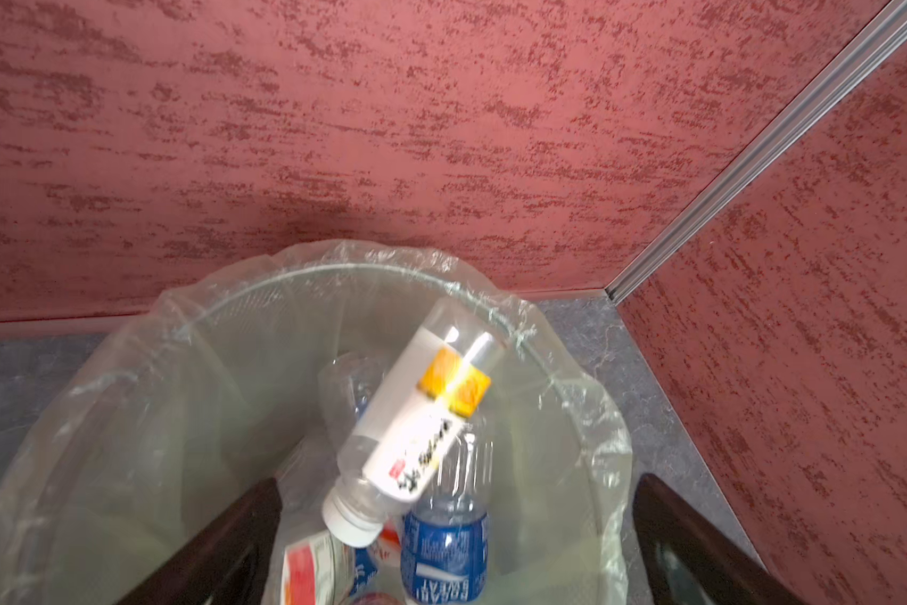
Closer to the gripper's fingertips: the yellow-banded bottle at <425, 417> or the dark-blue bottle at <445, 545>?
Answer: the yellow-banded bottle
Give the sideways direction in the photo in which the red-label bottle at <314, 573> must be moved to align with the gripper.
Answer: right
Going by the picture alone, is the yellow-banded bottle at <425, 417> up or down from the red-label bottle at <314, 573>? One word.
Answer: up
